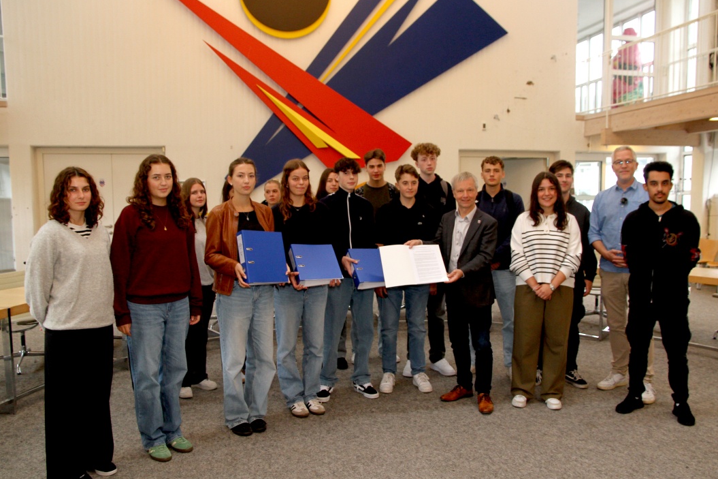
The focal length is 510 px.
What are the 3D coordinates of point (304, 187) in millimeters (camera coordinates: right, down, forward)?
(-317, -300, 2982)

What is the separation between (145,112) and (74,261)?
5014 mm

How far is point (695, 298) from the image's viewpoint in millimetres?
6924

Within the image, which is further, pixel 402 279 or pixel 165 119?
pixel 165 119

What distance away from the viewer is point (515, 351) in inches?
130

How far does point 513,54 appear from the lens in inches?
301

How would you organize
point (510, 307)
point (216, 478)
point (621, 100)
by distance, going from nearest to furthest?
1. point (216, 478)
2. point (510, 307)
3. point (621, 100)

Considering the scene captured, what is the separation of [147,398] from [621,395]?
2.98 meters

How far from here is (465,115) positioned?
7.53 metres

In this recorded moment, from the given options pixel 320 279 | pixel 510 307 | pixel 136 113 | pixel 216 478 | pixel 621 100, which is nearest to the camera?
pixel 216 478

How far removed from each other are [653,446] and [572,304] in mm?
927

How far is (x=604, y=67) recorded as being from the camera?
8.10 m

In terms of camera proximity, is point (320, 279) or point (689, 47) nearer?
point (320, 279)

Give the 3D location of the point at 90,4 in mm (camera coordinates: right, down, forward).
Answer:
(-3388, -2962, 6528)

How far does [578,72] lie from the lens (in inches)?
386

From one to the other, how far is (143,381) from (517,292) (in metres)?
2.25

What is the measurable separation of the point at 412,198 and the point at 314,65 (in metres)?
4.14

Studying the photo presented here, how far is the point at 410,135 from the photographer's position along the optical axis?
7354mm

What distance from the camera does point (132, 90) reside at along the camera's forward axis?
664 centimetres

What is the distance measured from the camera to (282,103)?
689 centimetres

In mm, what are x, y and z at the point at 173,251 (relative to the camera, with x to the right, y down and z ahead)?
(-906, 61, 2496)

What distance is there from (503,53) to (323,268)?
5.97 meters

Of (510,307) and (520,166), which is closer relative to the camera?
(510,307)
